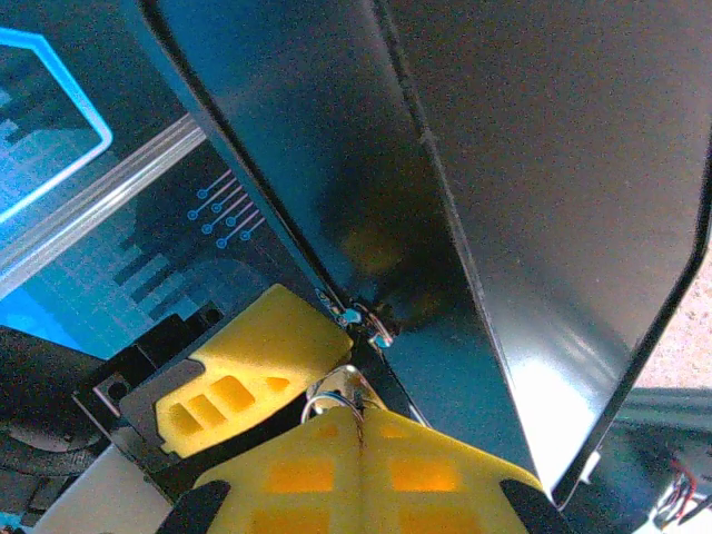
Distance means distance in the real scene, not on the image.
distance between point (338, 429) and point (112, 345) - 0.743 m
distance from camera to point (112, 345) - 0.703 m
point (181, 237) range from camera - 0.763 m
farther of point (282, 356) and point (204, 486) - Point (282, 356)
